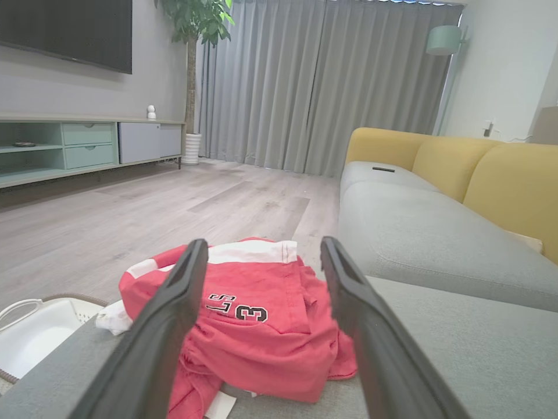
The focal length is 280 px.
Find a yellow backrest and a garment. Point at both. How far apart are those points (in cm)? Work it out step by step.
Yellow backrest: pixel (553, 191), depth: about 90.1 cm
Garment: pixel (265, 344), depth: about 25.8 cm
Offset across the image: about 98.5 cm
Depth offset = 90.1 - 25.8 = 64.3 cm
Straight-line distance = sqrt(offset across the image^2 + depth offset^2) = sqrt(98.5^2 + 64.3^2) = 117.6 cm
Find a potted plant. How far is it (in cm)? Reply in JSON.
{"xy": [199, 16], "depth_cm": 283.6}
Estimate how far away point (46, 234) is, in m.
1.31
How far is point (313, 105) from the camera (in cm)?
358.0
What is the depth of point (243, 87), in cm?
372.6
